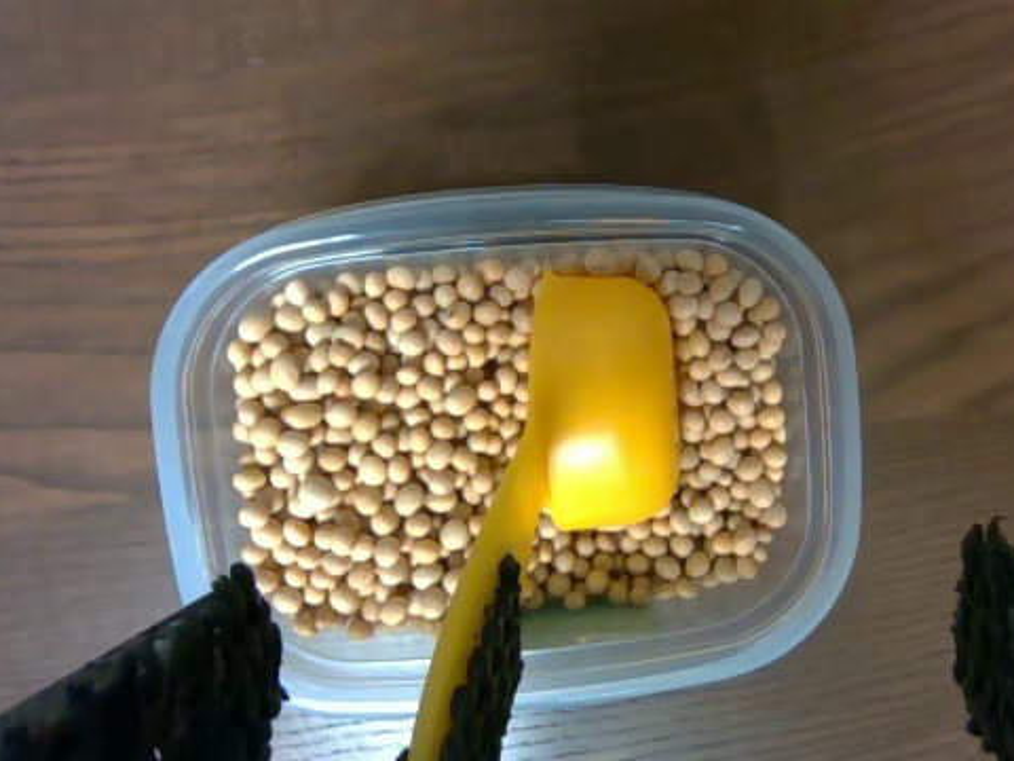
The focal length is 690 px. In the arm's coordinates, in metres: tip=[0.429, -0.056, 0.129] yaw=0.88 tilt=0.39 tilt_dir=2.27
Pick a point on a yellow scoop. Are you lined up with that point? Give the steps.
Yellow scoop: pixel (603, 413)
Going straight down, the gripper lands at: (576, 515)
Error right in the picture: about 0.005 m
Error up in the picture: about 0.024 m
Picture right, in the arm's axes = (cos(yaw), sin(yaw)) = (cos(0.88), sin(0.88)) = (0.637, 0.771)
Picture up, in the arm's axes = (-sin(yaw), cos(yaw)) = (-0.771, 0.637)
Move = error right * picture right + error up * picture up = 0.005 * (0.637, 0.771) + 0.024 * (-0.771, 0.637) = (-0.015, 0.019) m
New position = tip + move = (0.429, -0.056) + (-0.015, 0.019) = (0.414, -0.037) m
Distance to move = sqrt((-0.015)^2 + 0.019^2) = 0.024 m
Lined up (within 0.02 m)? 0.024 >= 0.02, so no
